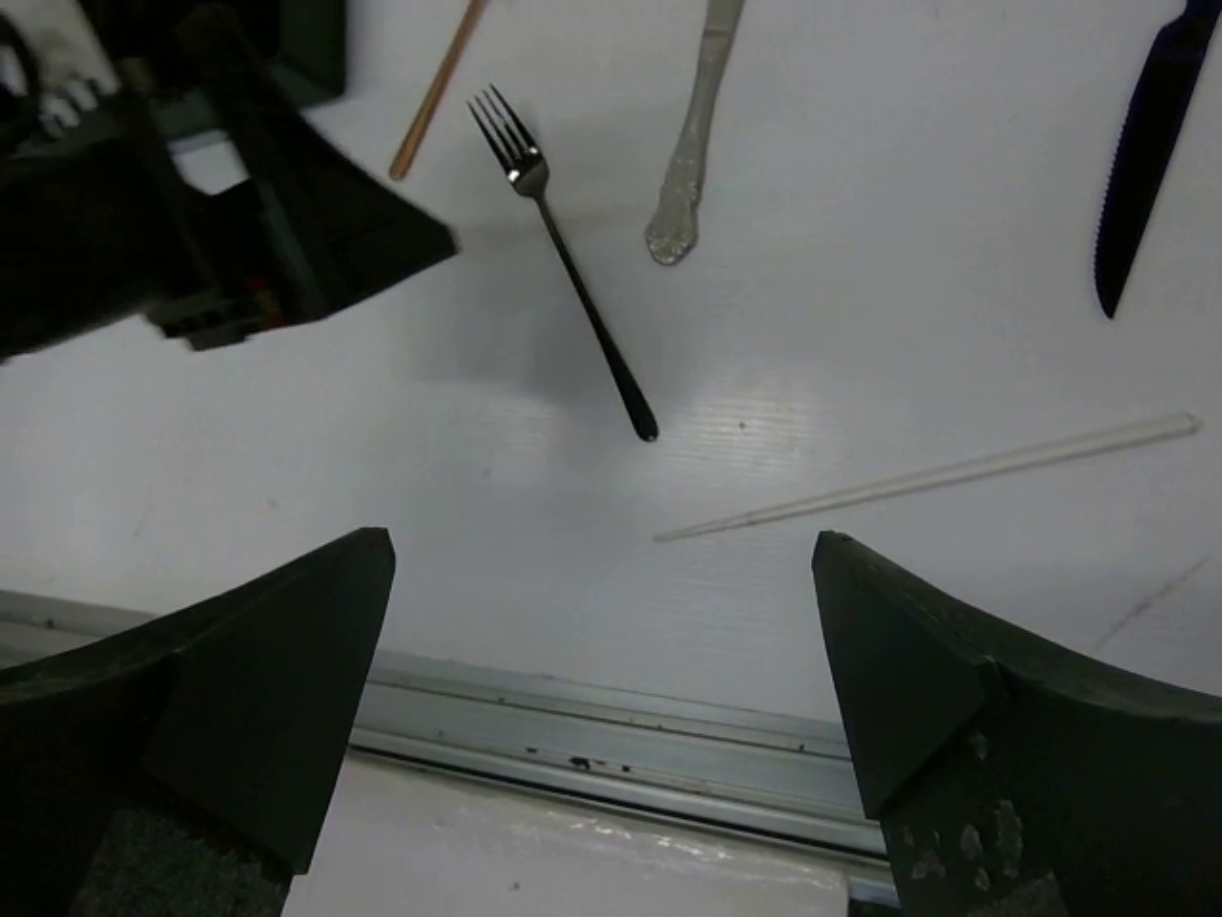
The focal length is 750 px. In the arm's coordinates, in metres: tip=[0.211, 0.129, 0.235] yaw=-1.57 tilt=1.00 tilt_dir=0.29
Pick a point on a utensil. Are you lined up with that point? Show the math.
Utensil: at (1177, 56)
Going straight down, the gripper lands at: (814, 522)
Offset right in the picture ≈ 0.147 m
Offset up in the picture ≈ 0.187 m
Picture right, in the arm's axes = (cos(yaw), sin(yaw)) = (cos(-1.57), sin(-1.57)) = (0.001, -1.000)
Picture up, in the arm's axes = (-sin(yaw), cos(yaw)) = (1.000, 0.001)
Move = offset right × picture right + offset up × picture up = 0.147 × (0.001, -1.000) + 0.187 × (1.000, 0.001) = (0.187, -0.147) m
Goal = tip + move = (0.211, 0.129) + (0.187, -0.147) = (0.398, -0.018) m
Distance to move = √(0.187² + (-0.147)²) = 0.238 m
Lined up (within 0.02 m)? 0.238 ≥ 0.02, so no
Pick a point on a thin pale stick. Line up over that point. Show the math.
Thin pale stick: at (1177, 425)
Going straight down, the gripper lands at: (814, 522)
Offset right in the picture ≈ 0.142 m
Offset up in the picture ≈ 0.039 m
Picture right, in the arm's axes = (cos(yaw), sin(yaw)) = (cos(-1.57), sin(-1.57)) = (0.001, -1.000)
Picture up, in the arm's axes = (-sin(yaw), cos(yaw)) = (1.000, 0.001)
Move = offset right × picture right + offset up × picture up = 0.142 × (0.001, -1.000) + 0.039 × (1.000, 0.001) = (0.039, -0.142) m
Goal = tip + move = (0.211, 0.129) + (0.039, -0.142) = (0.250, -0.013) m
Distance to move = √(0.039² + (-0.142)²) = 0.147 m
Lined up already (within 0.02 m)? 0.147 ≥ 0.02, so no
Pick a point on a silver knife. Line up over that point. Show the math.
Silver knife: at (673, 234)
Going straight down, the gripper lands at: (814, 522)
Offset right in the picture ≈ -0.067 m
Offset up in the picture ≈ 0.144 m
Picture right, in the arm's axes = (cos(yaw), sin(yaw)) = (cos(-1.57), sin(-1.57)) = (0.001, -1.000)
Picture up, in the arm's axes = (-sin(yaw), cos(yaw)) = (1.000, 0.001)
Move = offset right × picture right + offset up × picture up = -0.067 × (0.001, -1.000) + 0.144 × (1.000, 0.001) = (0.144, 0.067) m
Goal = tip + move = (0.211, 0.129) + (0.144, 0.067) = (0.355, 0.196) m
Distance to move = √(0.144² + 0.067²) = 0.159 m
Lined up already (within 0.02 m)? 0.159 ≥ 0.02, so no
